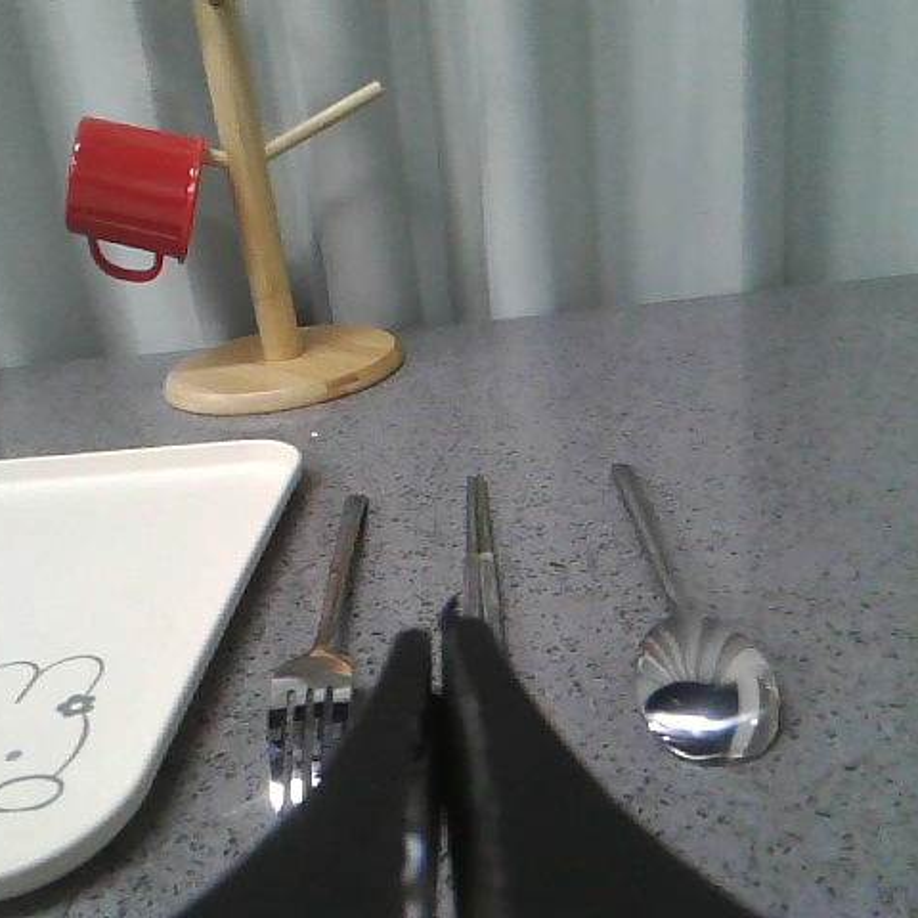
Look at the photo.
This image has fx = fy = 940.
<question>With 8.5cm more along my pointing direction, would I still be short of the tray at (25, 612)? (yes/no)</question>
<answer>Yes.</answer>
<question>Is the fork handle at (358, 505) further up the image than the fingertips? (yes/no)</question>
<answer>Yes.</answer>
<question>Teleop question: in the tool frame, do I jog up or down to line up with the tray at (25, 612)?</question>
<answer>Down.</answer>
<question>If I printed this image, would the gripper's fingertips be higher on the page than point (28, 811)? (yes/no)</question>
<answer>Yes.</answer>
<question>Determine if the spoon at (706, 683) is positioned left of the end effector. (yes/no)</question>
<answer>No.</answer>
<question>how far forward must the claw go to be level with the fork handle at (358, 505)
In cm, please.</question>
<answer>26.8cm.</answer>
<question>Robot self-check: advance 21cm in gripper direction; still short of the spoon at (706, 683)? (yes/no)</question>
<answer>No.</answer>
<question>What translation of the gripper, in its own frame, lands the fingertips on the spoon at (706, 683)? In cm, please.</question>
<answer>Right: 7.1cm; down: 8.0cm; forward: 11.7cm.</answer>
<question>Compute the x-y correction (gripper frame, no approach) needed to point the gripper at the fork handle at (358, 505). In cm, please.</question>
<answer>Left: 3.4cm; down: 9.8cm.</answer>
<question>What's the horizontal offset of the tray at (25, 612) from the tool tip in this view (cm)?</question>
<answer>Left: 15.3cm.</answer>
